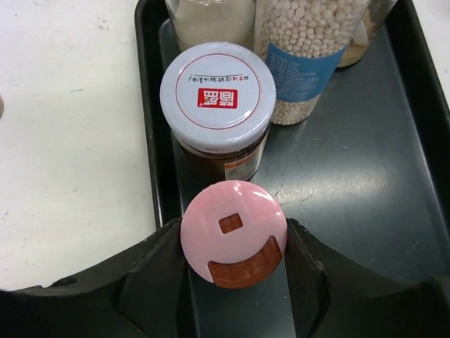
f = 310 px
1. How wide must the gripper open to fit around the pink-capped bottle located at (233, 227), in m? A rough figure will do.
I'd say 0.05 m.
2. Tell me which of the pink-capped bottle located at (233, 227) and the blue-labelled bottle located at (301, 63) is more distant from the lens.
The blue-labelled bottle lies farther out.
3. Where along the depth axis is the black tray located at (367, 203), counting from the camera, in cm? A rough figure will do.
Approximately 25 cm.
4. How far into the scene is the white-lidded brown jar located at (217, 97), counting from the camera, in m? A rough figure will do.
Approximately 0.16 m.
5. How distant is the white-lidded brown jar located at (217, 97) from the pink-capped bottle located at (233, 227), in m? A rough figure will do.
About 0.07 m, straight-line.
